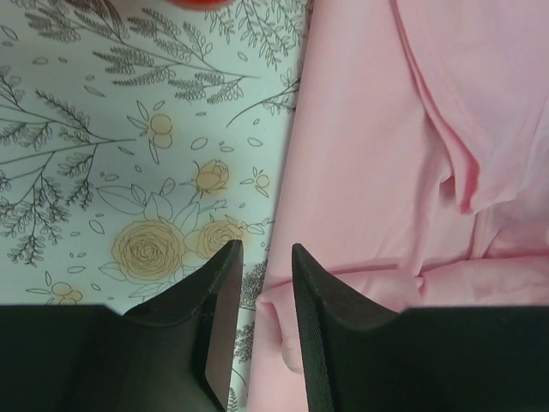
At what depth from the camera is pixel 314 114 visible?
0.193m

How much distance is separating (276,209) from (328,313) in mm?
136

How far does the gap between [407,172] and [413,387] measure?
0.695 ft

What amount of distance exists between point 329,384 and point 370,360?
0.075 ft

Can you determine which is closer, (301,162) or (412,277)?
(301,162)

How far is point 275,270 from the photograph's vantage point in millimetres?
218

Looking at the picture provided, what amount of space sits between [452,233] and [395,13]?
16.1 centimetres

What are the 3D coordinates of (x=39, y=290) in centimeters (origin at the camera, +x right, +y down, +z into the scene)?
(-12.5, 4.5, 18.3)

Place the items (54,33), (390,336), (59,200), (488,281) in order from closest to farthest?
(390,336) → (54,33) → (59,200) → (488,281)

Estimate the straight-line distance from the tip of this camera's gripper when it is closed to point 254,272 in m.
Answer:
0.072

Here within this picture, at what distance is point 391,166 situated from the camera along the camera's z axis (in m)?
0.219

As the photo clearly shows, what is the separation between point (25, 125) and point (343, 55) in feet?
0.541

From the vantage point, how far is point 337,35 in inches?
7.13

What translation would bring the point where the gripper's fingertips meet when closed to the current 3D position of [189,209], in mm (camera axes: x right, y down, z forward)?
(-43, -18, 42)

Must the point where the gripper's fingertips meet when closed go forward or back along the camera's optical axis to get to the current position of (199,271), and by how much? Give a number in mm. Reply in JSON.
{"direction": "back", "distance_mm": 44}

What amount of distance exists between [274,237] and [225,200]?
0.133 ft

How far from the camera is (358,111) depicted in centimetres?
20.0

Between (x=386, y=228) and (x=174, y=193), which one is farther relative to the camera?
(x=386, y=228)

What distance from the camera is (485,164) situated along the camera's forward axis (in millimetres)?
211

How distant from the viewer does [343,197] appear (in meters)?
0.217

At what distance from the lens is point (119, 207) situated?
18.0cm

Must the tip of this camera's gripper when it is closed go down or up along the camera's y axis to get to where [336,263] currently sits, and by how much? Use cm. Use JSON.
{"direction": "down", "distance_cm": 2.0}

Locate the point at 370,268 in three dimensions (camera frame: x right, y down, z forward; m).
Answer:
(0.074, 0.043, 0.243)

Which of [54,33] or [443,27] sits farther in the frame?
[443,27]

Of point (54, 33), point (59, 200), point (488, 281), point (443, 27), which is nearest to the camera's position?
point (54, 33)

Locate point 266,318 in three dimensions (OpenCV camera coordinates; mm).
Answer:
(-1, 70, 216)

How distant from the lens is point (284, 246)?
8.49 inches
